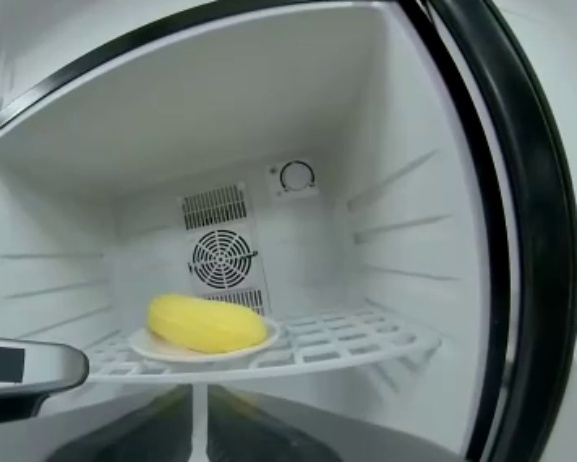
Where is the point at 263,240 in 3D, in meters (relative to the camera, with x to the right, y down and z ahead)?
(-0.033, 0.013, 0.335)

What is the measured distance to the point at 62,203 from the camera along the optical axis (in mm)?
217

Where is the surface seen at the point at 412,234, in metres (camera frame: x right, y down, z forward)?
(0.101, 0.001, 0.204)

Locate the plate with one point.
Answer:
[151, 350]

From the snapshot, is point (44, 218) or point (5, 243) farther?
point (44, 218)

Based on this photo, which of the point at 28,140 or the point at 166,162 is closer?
the point at 28,140

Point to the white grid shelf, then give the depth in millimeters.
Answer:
[373, 333], 213 millimeters

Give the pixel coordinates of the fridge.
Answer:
[64, 196]

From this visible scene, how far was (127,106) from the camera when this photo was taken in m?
0.167

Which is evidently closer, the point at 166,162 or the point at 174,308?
the point at 174,308

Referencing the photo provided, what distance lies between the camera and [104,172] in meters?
0.246

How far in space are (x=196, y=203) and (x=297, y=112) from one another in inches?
7.02

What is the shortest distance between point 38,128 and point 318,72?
0.814ft

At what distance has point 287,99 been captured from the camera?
23.5 cm

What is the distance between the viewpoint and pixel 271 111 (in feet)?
0.810

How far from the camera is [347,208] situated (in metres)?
0.329

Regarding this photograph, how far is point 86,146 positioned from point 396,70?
11.02 inches

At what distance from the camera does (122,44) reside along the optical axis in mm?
127

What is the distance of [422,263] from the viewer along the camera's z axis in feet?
0.639

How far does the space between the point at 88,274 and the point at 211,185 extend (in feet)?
0.701

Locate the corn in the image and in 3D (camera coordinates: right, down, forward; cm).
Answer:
(208, 323), at (-5.7, 7.0, 16.8)
